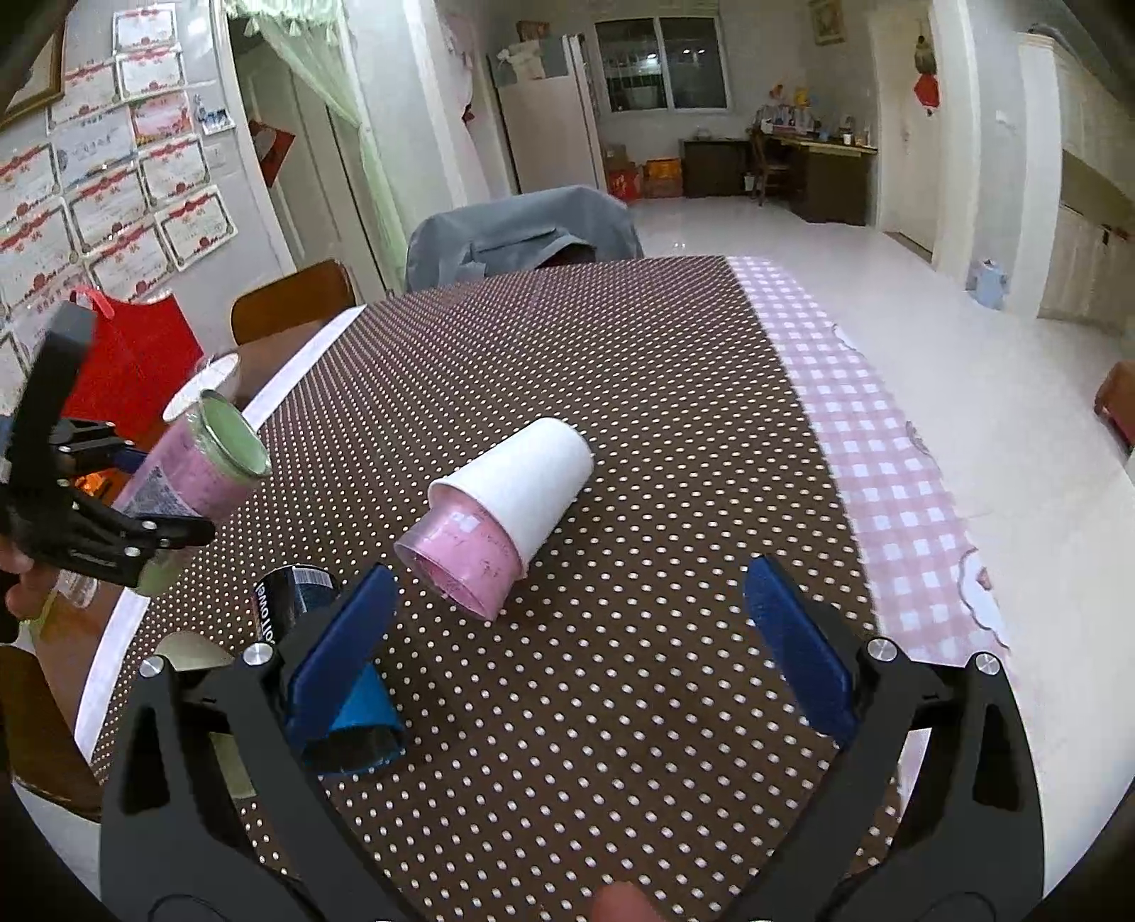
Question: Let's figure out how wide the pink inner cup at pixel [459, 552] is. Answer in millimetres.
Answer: 60 mm

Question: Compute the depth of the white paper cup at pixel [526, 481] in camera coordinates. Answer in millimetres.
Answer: 245 mm

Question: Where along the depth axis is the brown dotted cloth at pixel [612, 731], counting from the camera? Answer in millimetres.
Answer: 181 mm

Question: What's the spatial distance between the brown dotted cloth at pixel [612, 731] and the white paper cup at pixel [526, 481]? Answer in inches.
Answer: 5.6 in

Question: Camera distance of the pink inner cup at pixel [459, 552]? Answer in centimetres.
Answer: 20.8 cm

